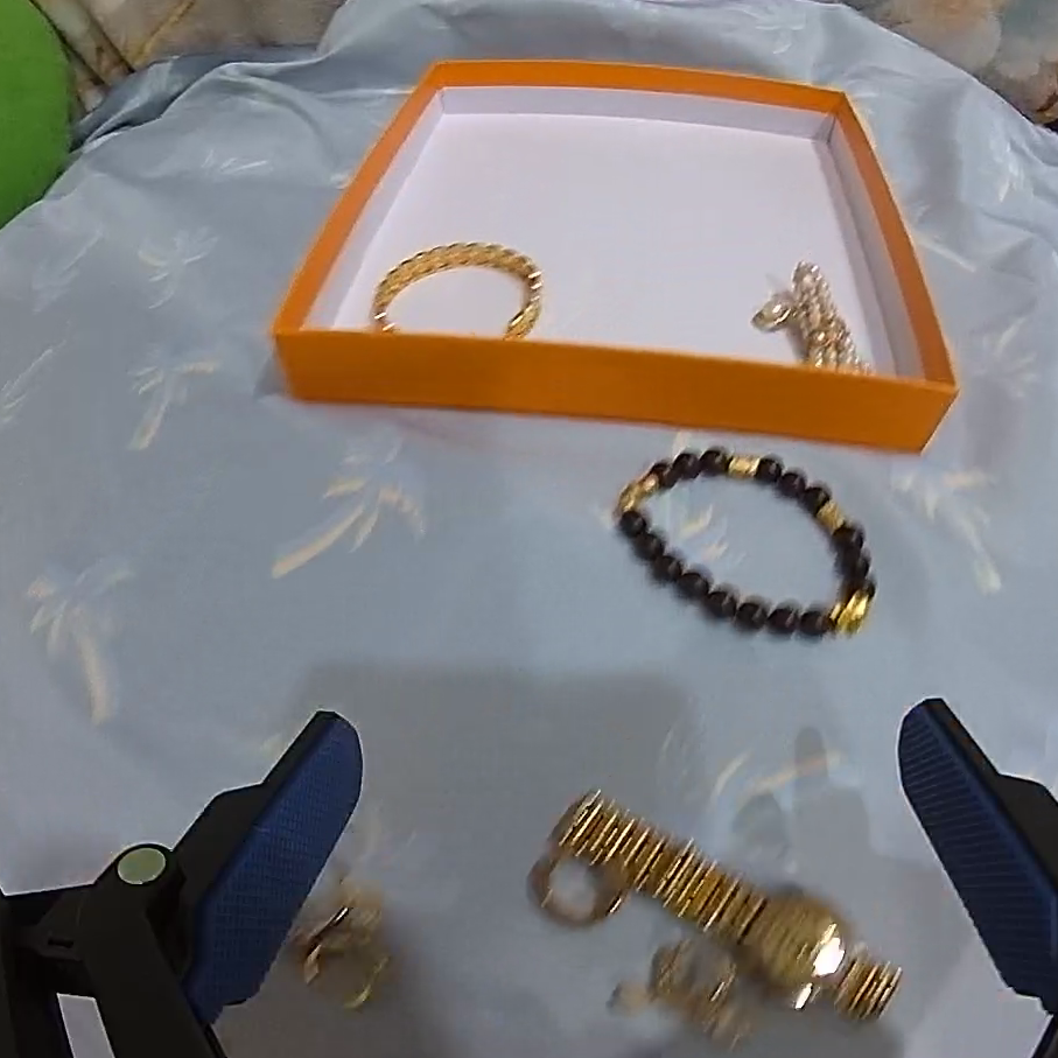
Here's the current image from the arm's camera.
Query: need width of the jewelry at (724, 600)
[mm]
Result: ~70 millimeters
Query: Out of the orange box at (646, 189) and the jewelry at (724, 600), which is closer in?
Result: The jewelry
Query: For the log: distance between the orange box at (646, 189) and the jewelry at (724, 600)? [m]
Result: ~0.20 meters
